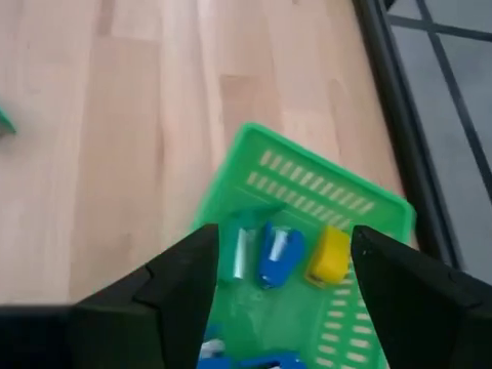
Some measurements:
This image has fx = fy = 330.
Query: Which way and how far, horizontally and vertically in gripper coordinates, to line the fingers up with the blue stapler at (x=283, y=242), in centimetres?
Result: Right by 0.5 cm, down by 5.2 cm
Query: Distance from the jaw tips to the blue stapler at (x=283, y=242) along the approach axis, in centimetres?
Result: 8.7 cm
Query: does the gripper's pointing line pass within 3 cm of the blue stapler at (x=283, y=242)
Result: No
